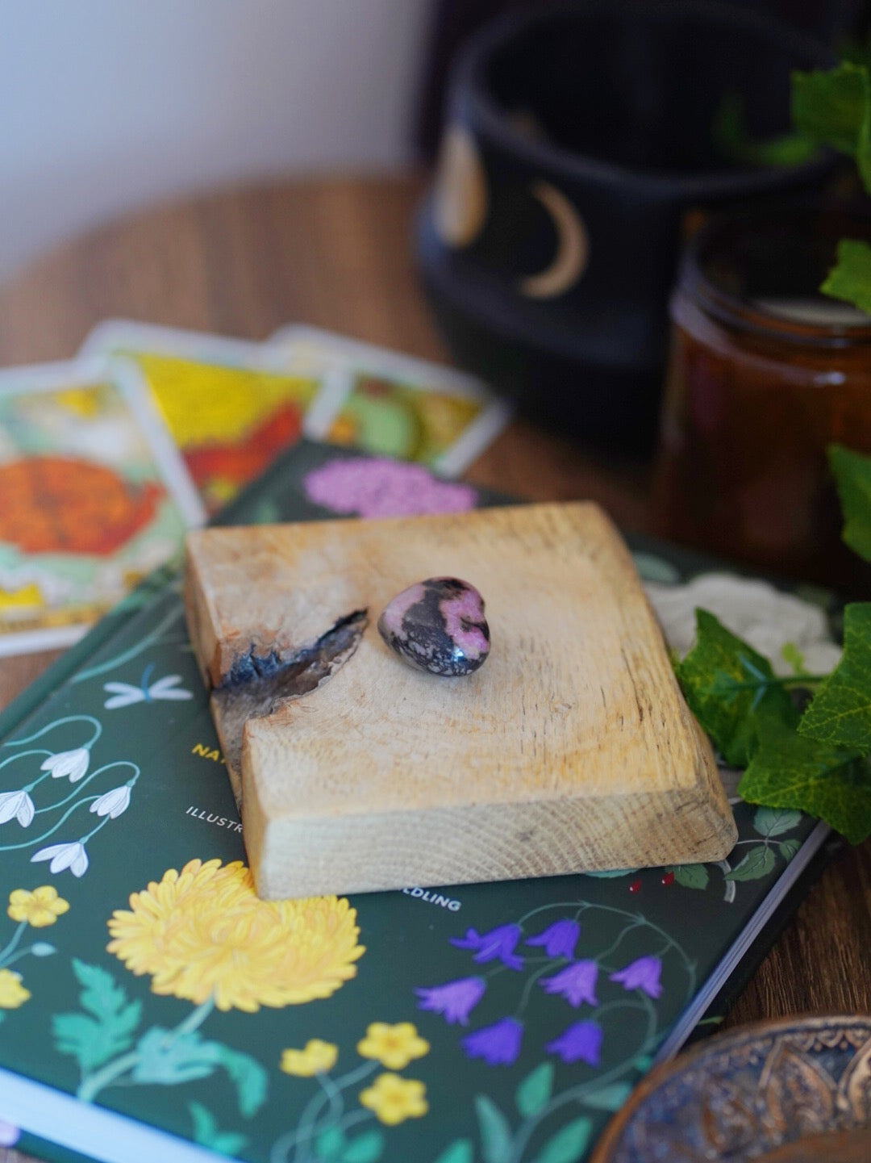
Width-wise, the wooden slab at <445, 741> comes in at 11 centimeters.
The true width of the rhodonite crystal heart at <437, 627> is 2 centimeters.
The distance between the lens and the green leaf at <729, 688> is 41 centimeters.
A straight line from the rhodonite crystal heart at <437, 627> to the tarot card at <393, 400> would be 19 centimeters long.
